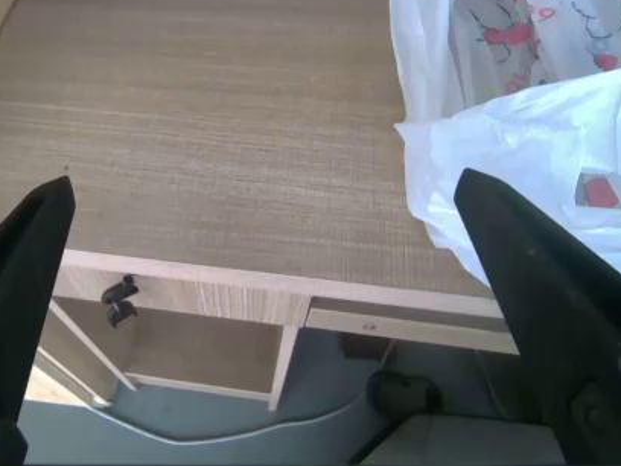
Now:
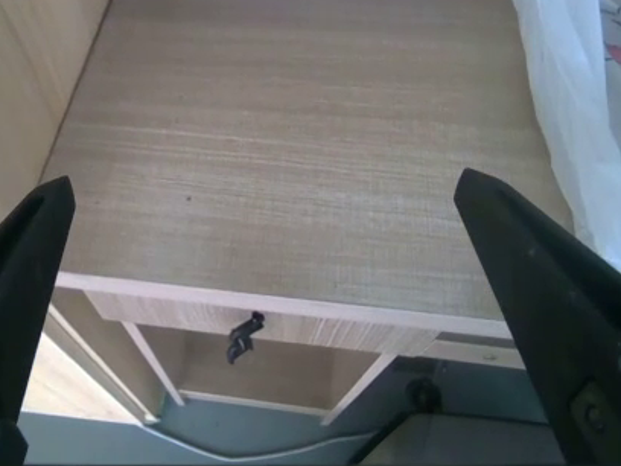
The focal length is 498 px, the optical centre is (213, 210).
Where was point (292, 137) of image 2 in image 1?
[172, 112]
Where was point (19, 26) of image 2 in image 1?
out of view
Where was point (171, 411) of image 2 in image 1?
[123, 396]
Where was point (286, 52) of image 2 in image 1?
[181, 34]
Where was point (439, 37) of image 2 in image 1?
[328, 19]
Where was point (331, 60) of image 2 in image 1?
[221, 41]
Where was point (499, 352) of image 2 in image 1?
[380, 321]
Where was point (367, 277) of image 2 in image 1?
[220, 240]
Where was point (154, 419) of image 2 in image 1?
[105, 403]
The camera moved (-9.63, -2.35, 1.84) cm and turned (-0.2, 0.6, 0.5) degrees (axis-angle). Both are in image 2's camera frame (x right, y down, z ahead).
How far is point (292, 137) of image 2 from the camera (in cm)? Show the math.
In image 1: (172, 112)
Lens distortion: small
With the camera's turn undone = (172, 112) rotated by (0.2, -0.6, -0.5) degrees = (166, 110)
Disparity in x = 166 − 292 = -126 px
Pixels from centre = 166 − 213 = -47 px
Depth = (focal length × move right − pixels from centre × move ahead) ÷ disparity = (498 × (-9.63) − (-47) × 1.84) ÷ (-126) = (-4795.74 − (-86.48)) ÷ (-126) = -4709.26 ÷ (-126) = 37.4 cm
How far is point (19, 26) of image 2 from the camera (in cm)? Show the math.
In image 1: out of view, so can't triangulate
Estimated depth ≈ 31.3 cm
